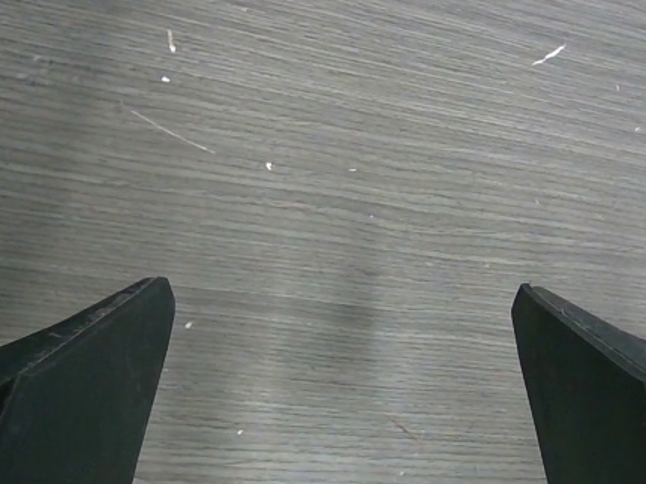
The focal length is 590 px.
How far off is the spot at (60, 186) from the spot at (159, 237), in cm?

4.2 cm

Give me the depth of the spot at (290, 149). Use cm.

25.3 cm

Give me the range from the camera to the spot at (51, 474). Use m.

0.093 m

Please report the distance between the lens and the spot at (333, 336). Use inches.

9.5 in

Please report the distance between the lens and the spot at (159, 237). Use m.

0.234 m

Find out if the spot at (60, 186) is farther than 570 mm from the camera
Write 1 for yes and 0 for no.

0

